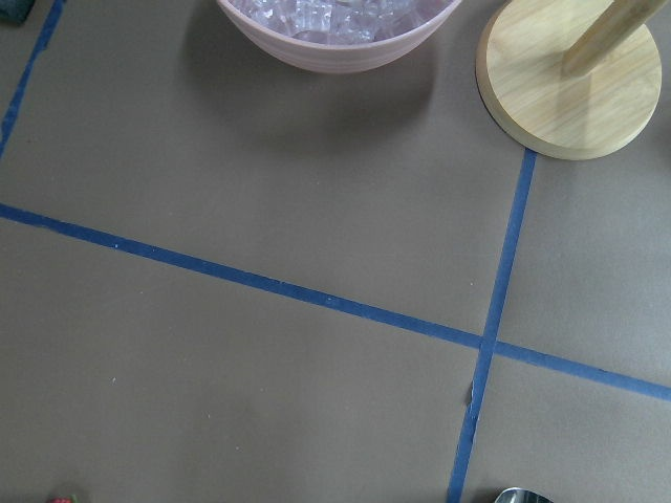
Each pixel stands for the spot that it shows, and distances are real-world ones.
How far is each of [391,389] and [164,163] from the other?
0.241 m

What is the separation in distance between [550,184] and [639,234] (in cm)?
7.8

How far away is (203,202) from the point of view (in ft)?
1.208

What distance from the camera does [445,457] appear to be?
13.63 inches

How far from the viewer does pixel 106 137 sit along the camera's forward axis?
0.373m

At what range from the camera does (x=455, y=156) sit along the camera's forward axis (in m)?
0.381

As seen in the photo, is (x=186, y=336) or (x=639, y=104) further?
(x=639, y=104)

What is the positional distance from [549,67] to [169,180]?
30.9cm

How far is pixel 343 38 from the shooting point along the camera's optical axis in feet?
1.084

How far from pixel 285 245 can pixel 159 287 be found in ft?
0.319

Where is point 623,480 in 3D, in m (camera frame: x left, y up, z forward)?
(-0.207, -0.167, 0.348)

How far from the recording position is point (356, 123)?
38.2 centimetres

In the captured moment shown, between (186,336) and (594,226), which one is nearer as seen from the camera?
(186,336)

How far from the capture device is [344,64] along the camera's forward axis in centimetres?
31.8

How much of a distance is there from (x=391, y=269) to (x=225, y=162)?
5.95 inches

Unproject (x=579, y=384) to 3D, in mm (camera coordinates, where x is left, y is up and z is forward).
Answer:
(-179, -99, 357)

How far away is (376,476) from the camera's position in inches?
13.49

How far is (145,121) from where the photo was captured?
1.236 ft

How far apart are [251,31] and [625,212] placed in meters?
0.309

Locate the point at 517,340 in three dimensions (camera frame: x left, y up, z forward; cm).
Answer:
(-13.4, -6.7, 36.1)
